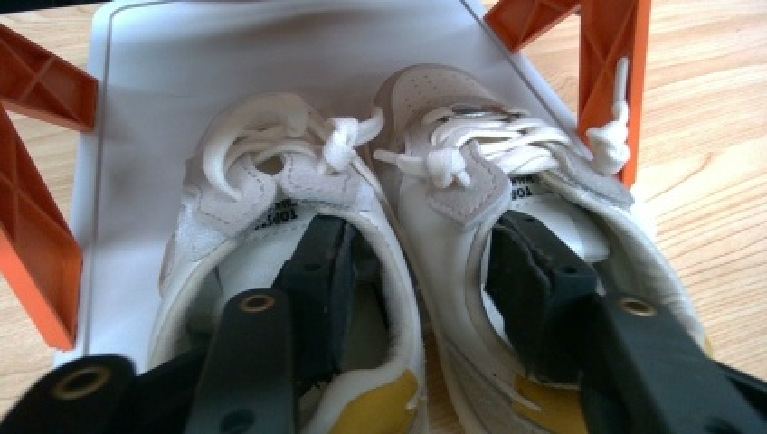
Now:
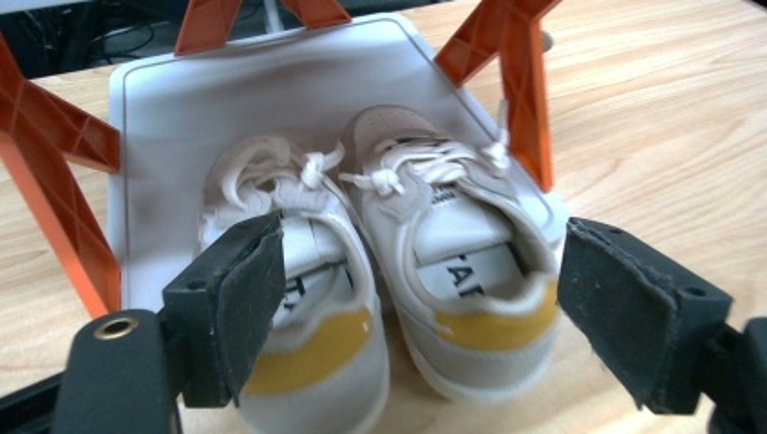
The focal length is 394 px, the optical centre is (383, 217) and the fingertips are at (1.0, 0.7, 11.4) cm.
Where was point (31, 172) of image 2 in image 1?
out of view
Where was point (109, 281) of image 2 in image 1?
[66, 270]
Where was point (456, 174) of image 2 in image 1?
[541, 164]
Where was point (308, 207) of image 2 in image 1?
[331, 198]
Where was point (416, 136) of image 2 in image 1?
[479, 106]
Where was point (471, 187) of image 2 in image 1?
[565, 184]
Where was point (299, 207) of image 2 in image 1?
[318, 198]
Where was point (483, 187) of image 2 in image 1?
[586, 186]
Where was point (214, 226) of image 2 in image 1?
[194, 216]
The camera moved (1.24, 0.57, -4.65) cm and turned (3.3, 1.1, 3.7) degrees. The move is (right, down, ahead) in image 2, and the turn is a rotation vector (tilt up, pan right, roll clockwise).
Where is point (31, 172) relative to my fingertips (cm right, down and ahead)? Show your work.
Match in image 1: out of view, so can't triangulate
Depth ~ 14.9 cm
Right of the camera ~ -13.5 cm
Down from the camera ~ -1.7 cm
From the fingertips = (right, down, depth) - fingertips = (-13.5, -1.7, 14.9) - (1.0, 0.7, 11.4) = (-14.5, -2.4, 3.5) cm
Would the fingertips close on that exact spot? no
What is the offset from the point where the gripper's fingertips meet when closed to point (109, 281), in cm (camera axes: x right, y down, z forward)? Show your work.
Match in image 1: (66, 270)
Lens distortion: small
With the camera's turn undone = (66, 270) rotated by (-3.3, -1.1, -3.7) degrees = (55, 316)
Shift in x = 55 - 109 = -54 px
Pixels from centre = 55 - 383 = -328 px
Depth = (focal length * move right - pixels from centre * move ahead) / shift = (394 * 1.24 - (-328) * (-4.65)) / (-54) = (488.56 - 1525.2) / (-54) = -1036.64 / (-54) = 19.2 cm
Right of the camera ~ -13.5 cm
Down from the camera ~ 3.2 cm
From the fingertips = (right, down, depth) - fingertips = (-13.5, 3.2, 19.2) - (1.0, 0.7, 11.4) = (-14.5, 2.5, 7.8) cm
Would the fingertips close on that exact spot? no
